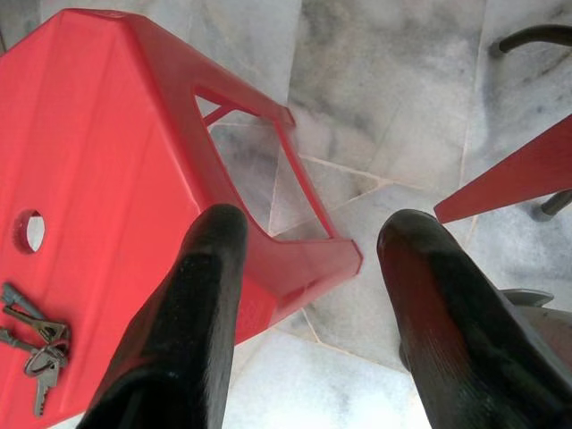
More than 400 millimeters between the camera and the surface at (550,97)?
Yes
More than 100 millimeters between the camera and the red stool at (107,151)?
Yes
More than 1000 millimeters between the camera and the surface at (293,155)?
No
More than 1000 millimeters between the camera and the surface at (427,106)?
No
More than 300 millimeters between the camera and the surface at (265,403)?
Yes
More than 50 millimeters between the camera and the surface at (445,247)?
Yes
